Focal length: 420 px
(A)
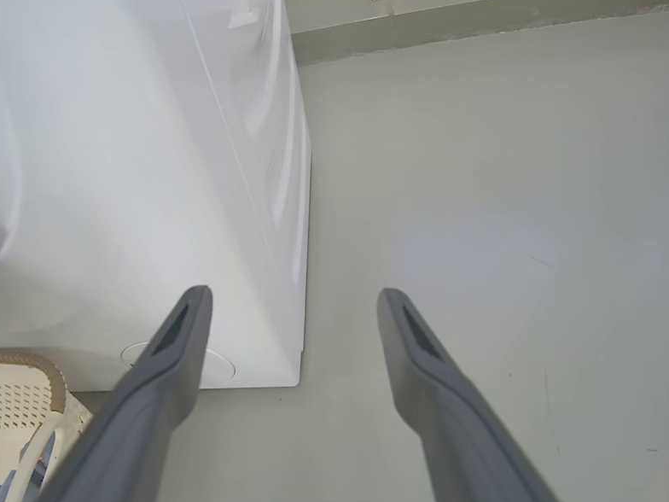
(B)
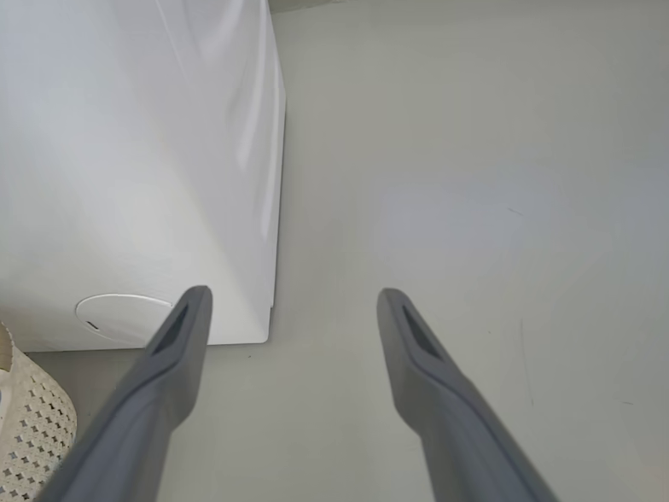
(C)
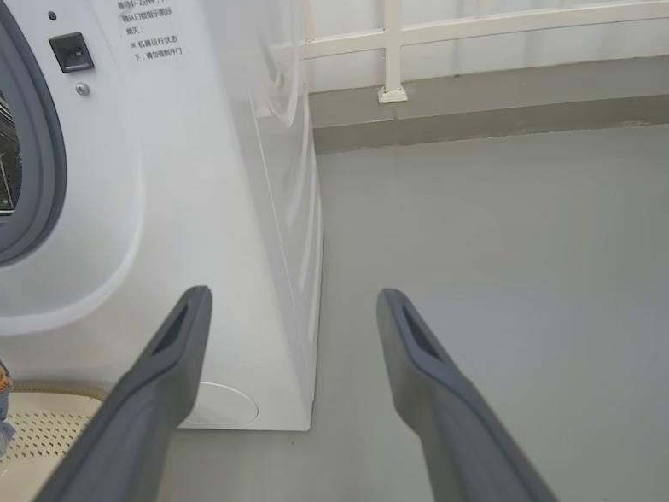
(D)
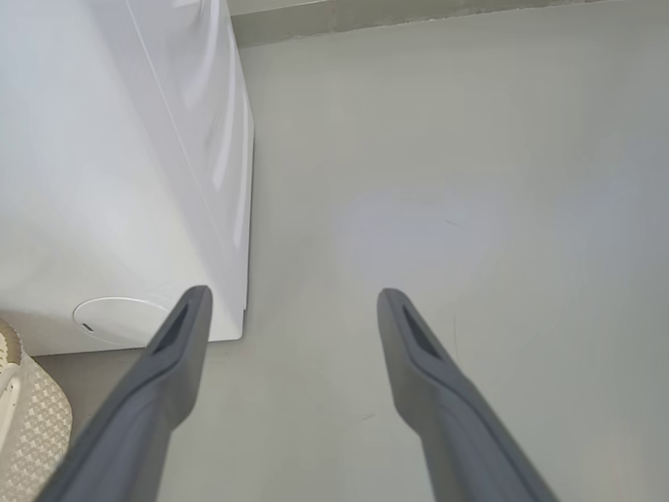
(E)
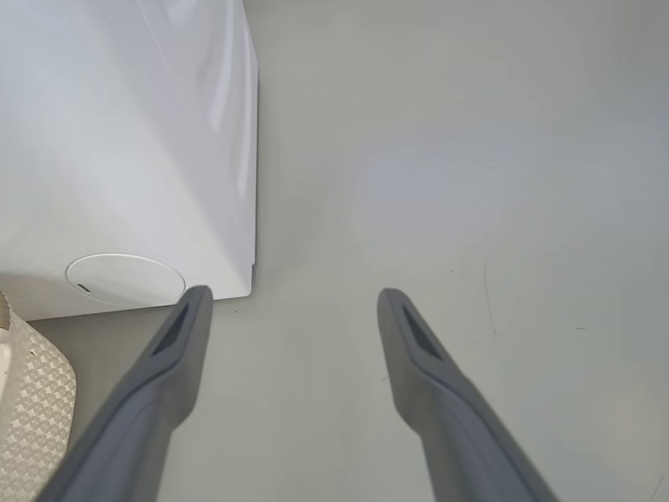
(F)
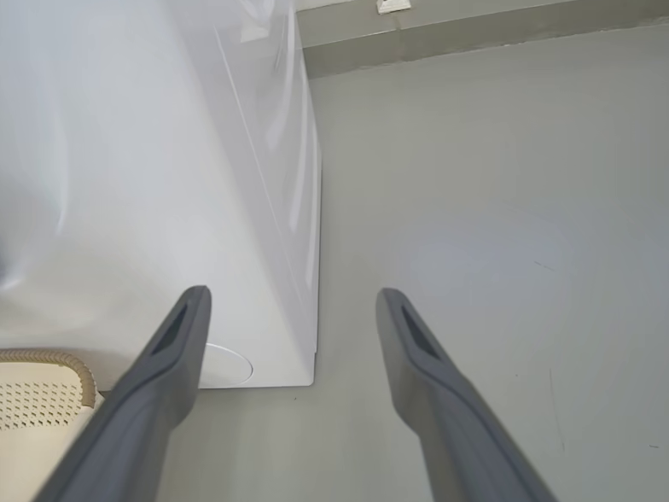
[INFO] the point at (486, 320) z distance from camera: 475 mm
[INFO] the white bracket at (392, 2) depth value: 859 mm
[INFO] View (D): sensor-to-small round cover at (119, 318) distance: 396 mm
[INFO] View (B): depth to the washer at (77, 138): 188 mm
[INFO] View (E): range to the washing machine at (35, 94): 193 mm
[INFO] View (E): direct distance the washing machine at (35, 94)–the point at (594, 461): 445 mm
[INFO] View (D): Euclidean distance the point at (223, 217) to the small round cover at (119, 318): 144 mm
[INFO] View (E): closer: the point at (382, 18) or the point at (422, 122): The point at (422, 122)
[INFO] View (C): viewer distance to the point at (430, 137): 953 mm
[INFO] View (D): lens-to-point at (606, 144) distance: 601 mm
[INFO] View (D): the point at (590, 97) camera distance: 660 mm
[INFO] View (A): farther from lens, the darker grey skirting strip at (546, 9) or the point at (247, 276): The darker grey skirting strip at (546, 9)
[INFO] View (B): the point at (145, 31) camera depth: 171 mm
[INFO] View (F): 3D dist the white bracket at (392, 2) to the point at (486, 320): 707 mm
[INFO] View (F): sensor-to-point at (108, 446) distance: 59 mm
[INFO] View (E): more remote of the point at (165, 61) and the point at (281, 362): The point at (281, 362)
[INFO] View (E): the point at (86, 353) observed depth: 416 mm
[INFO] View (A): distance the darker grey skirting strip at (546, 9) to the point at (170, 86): 830 mm
